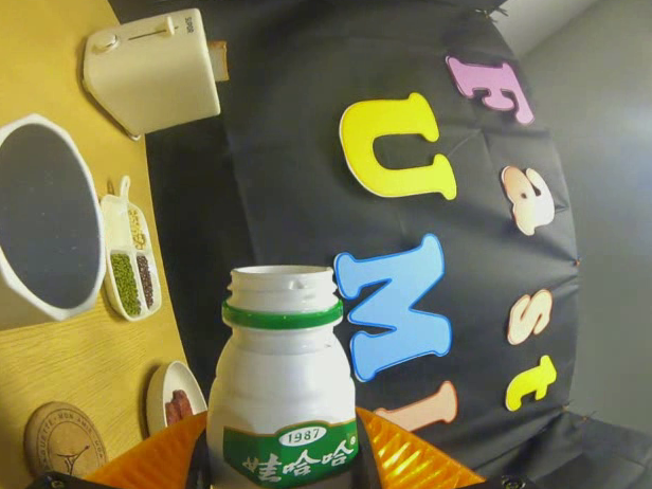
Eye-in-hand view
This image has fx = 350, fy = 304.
Operator: Could you check if the round wooden coaster located at (66, 438) is closer to the camera than 4 inches?
Robot: no
Operator: Judge whether the surface at (419, 221) lies more than 10 inches away from the camera.
Robot: yes
Operator: Report the depth difference of the white divided dish located at (130, 264) with respect to the small white bottle located at (282, 391). Tell me briefly.
Robot: Roughly 10.5 inches.
Operator: Estimate the distance between the camera and the small white plate located at (175, 398). Tell me briefly.
Robot: It's roughly 13.5 inches from the lens.
